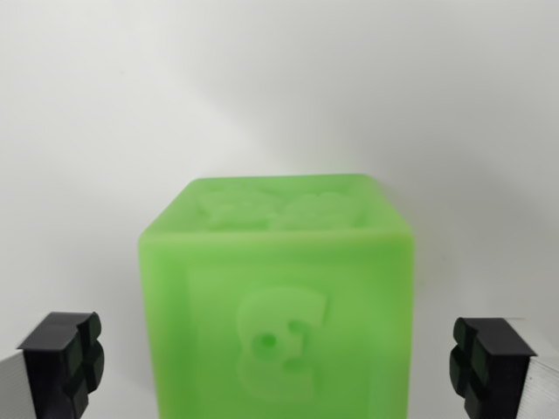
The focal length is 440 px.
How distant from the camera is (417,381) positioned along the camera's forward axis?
0.15 metres

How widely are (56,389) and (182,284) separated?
0.03 meters

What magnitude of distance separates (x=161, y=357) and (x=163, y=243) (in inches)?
0.99

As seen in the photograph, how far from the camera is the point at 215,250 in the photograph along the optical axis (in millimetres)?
87

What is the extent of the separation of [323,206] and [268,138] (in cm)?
3.7

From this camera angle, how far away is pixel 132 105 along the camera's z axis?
0.13 meters

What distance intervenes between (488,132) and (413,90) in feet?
0.09

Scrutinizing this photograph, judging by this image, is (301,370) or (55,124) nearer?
(301,370)

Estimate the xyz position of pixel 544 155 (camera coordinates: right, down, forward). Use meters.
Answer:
(0.077, -0.017, 0.133)

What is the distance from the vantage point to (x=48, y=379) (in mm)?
89

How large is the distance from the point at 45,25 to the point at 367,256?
0.360 feet

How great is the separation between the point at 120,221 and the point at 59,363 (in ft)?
0.19

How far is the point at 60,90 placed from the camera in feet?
0.42

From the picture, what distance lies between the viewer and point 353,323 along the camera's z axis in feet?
0.30

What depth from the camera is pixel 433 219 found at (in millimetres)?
138

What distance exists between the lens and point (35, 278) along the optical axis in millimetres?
144

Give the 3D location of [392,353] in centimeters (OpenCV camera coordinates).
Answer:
(2.2, 2.9, 9.1)

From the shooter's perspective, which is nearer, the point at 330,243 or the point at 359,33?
the point at 330,243

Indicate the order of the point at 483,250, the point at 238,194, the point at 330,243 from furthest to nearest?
the point at 483,250
the point at 238,194
the point at 330,243

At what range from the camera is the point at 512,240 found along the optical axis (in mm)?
140

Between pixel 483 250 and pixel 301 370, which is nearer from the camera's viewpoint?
pixel 301 370

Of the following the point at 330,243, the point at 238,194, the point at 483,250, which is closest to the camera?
the point at 330,243

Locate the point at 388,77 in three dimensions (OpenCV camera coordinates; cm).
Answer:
(2.9, -3.8, 12.7)
